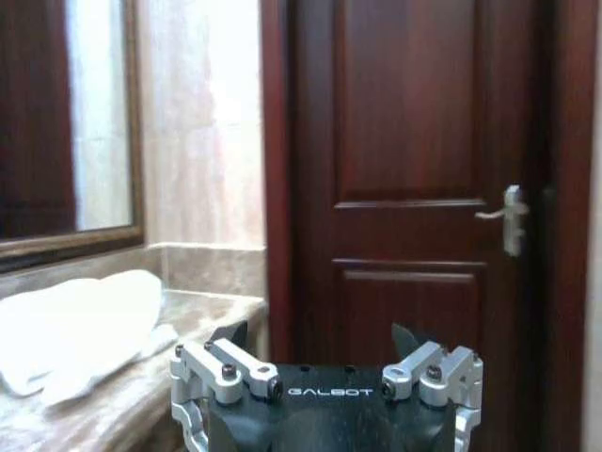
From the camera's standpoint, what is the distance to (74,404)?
1.551ft

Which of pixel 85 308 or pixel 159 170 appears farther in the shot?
pixel 159 170

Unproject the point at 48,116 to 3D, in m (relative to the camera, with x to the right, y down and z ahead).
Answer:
(-0.974, -0.317, 1.167)

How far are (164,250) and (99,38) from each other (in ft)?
1.939

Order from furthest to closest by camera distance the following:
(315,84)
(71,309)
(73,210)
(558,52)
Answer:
1. (73,210)
2. (315,84)
3. (558,52)
4. (71,309)

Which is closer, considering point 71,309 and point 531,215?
point 71,309

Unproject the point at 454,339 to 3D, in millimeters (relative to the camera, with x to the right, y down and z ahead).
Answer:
(442, 245, 885)

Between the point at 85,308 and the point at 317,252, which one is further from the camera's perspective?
the point at 317,252

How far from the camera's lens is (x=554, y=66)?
2.419ft

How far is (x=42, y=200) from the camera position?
1.197 m

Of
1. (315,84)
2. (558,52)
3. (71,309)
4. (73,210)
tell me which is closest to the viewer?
(71,309)

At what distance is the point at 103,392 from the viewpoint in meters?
0.500

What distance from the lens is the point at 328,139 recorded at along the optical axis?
0.952 metres

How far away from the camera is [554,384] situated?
73.6 centimetres

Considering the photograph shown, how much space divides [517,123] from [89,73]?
134.9cm

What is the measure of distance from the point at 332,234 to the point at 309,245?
3.10 inches

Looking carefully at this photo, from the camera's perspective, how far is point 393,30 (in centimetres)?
88.7

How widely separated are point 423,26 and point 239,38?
539 mm

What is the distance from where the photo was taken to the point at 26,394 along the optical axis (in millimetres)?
492

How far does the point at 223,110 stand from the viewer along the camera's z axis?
3.092 feet

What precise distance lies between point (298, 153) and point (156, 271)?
1.756ft

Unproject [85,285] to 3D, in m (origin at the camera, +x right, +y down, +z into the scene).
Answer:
(-0.458, 0.092, 0.638)

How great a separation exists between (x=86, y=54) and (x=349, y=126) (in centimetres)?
92.3
